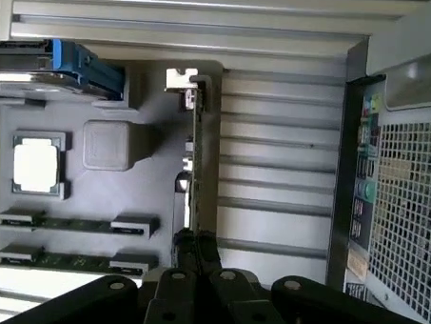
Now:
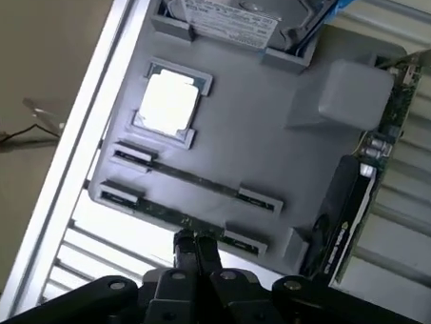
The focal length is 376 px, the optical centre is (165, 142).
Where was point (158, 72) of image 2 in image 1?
[20, 142]
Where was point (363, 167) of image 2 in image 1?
[181, 182]
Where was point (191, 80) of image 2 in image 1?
[49, 141]
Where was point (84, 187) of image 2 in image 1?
out of view
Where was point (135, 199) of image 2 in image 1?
[30, 257]
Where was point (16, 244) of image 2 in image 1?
hidden
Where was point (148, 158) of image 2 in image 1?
[30, 219]
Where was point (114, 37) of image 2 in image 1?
out of view
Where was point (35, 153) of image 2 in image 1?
hidden
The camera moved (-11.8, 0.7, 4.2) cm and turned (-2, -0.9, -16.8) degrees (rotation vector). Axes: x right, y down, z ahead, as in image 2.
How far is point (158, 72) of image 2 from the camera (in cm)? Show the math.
In image 1: (20, 142)
Lens distortion: small
Corrected for the turn = (20, 142) rotated by (2, 0.9, 16.8) degrees = (34, 88)
Shift in x = 34 - 158 = -124 px
Pixels from centre = 34 - 165 = -131 px
Depth = (focal length * move right - pixels from centre * move ahead) / shift = (376 * (-11.8) - (-131) * 4.2) / (-124) = (-4436.8 - (-550.2)) / (-124) = -3886.6 / (-124) = 31.3 cm
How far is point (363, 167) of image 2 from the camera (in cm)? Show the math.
In image 1: (181, 182)
Lens distortion: small
Corrected for the turn = (181, 182) rotated by (2, 0.9, 16.8) degrees = (176, 173)
Shift in x = 176 - 363 = -187 px
Pixels from centre = 176 - 165 = 11 px
Depth = (focal length * move right - pixels from centre * move ahead) / shift = (376 * (-11.8) - 11 * 4.2) / (-187) = (-4436.8 - 46.2) / (-187) = -4483 / (-187) = 24.0 cm
